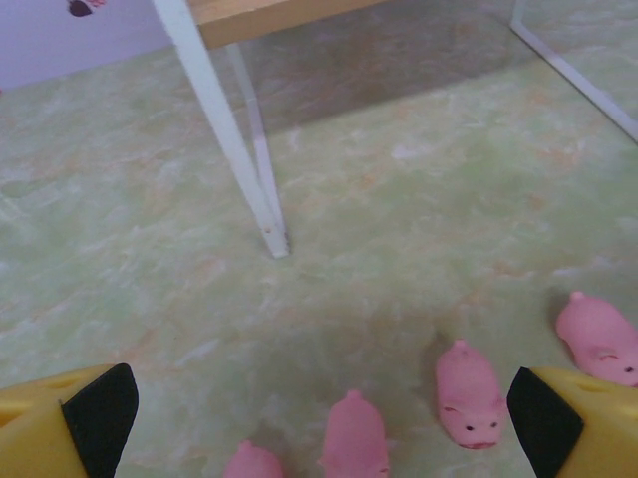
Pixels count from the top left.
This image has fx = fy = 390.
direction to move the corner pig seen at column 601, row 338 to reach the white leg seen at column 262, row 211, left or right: left
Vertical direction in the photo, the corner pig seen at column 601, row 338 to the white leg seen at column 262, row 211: up.
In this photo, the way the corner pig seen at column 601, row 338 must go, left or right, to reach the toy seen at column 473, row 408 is left.
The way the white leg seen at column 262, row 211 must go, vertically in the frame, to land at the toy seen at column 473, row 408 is down.
